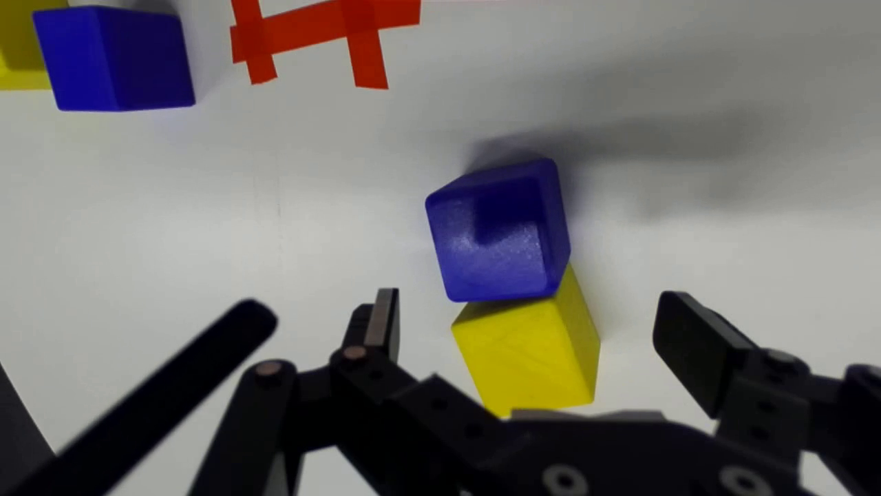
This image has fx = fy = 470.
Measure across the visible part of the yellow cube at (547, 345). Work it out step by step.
Actual size ≈ 6.5 cm
Opposite edges: (472, 377), (595, 326)
Size in the image = √((595 − 472)² + (377 − 326)²) = 133 px
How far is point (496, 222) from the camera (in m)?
0.184
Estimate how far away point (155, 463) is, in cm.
43.8
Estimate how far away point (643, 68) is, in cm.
19.4
